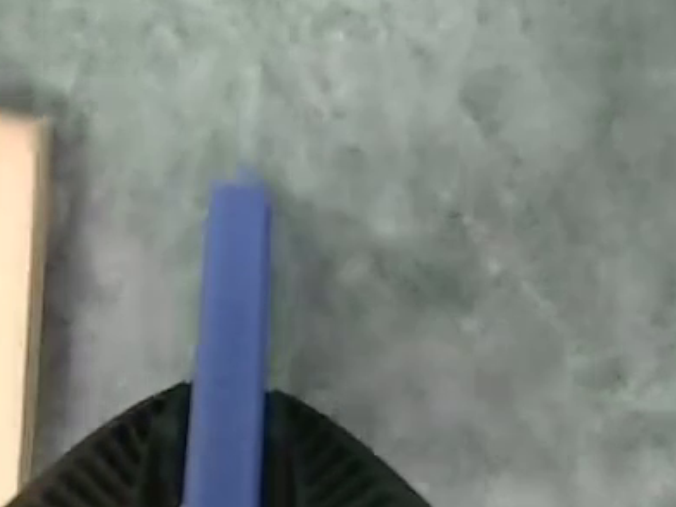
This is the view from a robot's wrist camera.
How much distance lies between the surface at (185, 478) and the surface at (290, 204), point to point? Use a full sentence.
The surface at (185, 478) and the surface at (290, 204) sit about 44 millimeters from each other.

farther from camera: the surface at (461, 392) or the surface at (185, 478)? Use a full sentence.
Given the surface at (461, 392) and the surface at (185, 478), the farther one from the lens is the surface at (461, 392).

Compute the depth of the surface at (157, 168) in camera coordinates. Use a full sentence.
The distance between the camera and the surface at (157, 168) comes out to 117 millimeters.

Range to the surface at (290, 204)? Use a full sentence.
The range from the camera to the surface at (290, 204) is 121 millimeters.

Along the viewing direction, how far away is the surface at (76, 171)? Use a full sentence.
From the lens, the surface at (76, 171) is about 115 millimeters away.

